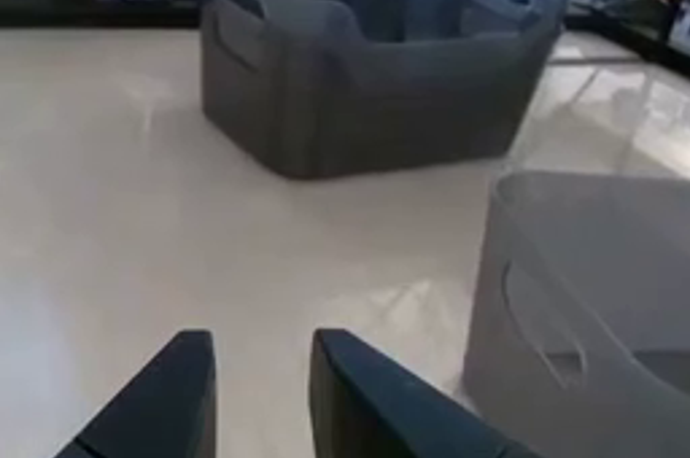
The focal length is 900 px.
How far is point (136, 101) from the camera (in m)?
0.558
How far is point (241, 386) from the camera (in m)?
0.336
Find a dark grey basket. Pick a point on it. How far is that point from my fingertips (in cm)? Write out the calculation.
Where the fingertips would meet: at (305, 395), depth ≈ 10.9 cm
Dark grey basket: at (375, 63), depth ≈ 45.8 cm
Ahead = object depth - fingertip depth = 45.8 - 10.9 = 34.9 cm
Right of the fingertips ≈ 7.0 cm
Down from the fingertips ≈ -11.0 cm
Total distance = sqrt(ahead^2 + right^2 + down^2) = sqrt(34.9^2 + 7.0^2 + (-11.0)^2) = 37.3 cm
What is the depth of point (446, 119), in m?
0.505
